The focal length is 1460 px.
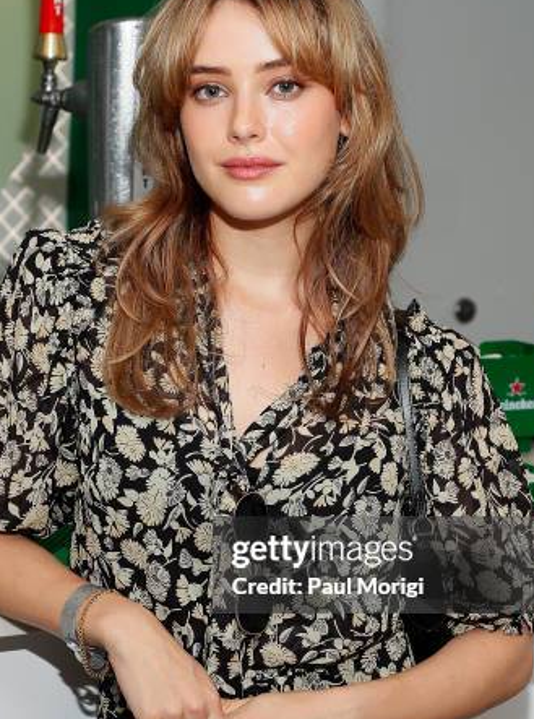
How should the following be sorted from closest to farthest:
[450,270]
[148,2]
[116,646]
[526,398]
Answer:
[116,646] → [526,398] → [148,2] → [450,270]

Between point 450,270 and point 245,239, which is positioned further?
point 450,270

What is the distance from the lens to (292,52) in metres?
1.27

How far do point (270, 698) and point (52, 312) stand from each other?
393 mm

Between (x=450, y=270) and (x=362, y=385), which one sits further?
(x=450, y=270)

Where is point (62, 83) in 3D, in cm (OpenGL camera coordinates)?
(-42, 56, -298)

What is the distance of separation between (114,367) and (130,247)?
131mm

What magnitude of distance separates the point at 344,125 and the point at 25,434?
406 millimetres

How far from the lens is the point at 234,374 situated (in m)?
1.35

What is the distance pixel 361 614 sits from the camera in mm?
1348

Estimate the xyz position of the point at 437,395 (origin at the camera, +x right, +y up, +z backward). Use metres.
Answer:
(0.16, -0.03, -1.36)

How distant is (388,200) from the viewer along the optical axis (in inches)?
54.6

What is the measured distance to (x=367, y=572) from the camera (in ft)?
4.44

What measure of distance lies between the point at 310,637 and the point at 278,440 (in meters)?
0.18

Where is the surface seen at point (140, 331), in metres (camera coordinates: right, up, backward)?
(-0.11, 0.02, -1.32)

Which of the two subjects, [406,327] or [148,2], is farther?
[148,2]

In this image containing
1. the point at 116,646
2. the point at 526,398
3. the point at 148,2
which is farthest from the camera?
the point at 148,2

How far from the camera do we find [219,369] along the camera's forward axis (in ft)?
4.38

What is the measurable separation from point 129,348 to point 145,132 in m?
0.22

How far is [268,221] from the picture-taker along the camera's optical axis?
1.37 metres

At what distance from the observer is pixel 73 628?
126 cm

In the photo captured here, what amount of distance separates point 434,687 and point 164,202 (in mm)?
519

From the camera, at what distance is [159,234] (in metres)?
1.38
